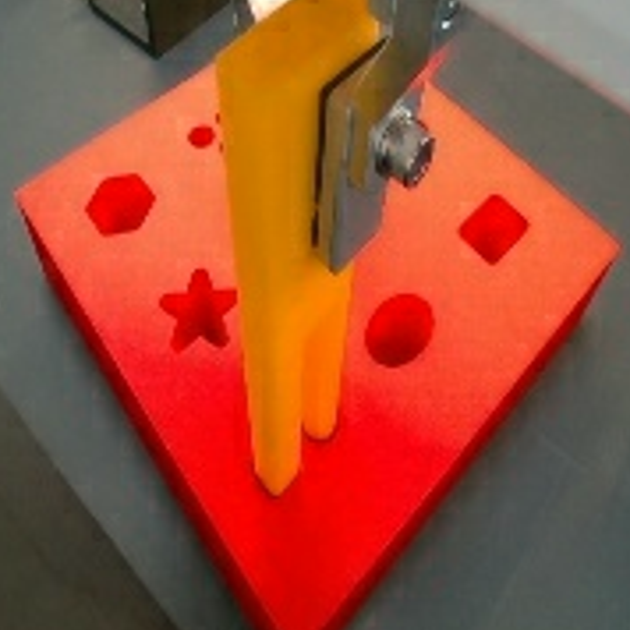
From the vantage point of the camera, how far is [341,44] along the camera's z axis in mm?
110

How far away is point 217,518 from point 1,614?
0.079 m

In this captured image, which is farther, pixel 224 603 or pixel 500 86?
pixel 500 86

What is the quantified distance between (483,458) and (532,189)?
0.370 ft

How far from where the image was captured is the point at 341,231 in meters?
0.129

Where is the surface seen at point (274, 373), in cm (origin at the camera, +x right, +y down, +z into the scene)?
(-1.2, 1.3, 16.1)

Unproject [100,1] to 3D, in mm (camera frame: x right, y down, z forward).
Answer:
(-178, -196, 449)

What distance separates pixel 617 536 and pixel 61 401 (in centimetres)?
28.3

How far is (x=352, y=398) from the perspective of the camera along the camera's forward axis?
241 mm

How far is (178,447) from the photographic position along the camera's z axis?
22.5 cm

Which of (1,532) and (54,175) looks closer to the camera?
(1,532)

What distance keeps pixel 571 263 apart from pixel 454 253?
59 millimetres

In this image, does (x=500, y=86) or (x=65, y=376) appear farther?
(x=500, y=86)

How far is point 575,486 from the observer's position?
0.932 ft

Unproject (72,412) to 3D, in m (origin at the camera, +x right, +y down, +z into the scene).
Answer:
(-0.127, 0.038, 0.283)

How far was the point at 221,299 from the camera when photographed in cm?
26.2

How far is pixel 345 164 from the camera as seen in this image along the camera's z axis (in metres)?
0.115

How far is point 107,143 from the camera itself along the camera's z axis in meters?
0.303

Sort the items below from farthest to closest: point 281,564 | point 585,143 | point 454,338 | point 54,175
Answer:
point 585,143 > point 54,175 > point 454,338 > point 281,564

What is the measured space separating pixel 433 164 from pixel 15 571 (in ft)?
0.821

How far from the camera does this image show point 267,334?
150 mm

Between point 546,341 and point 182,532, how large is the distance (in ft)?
0.601

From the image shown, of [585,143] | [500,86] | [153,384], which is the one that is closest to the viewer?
[153,384]
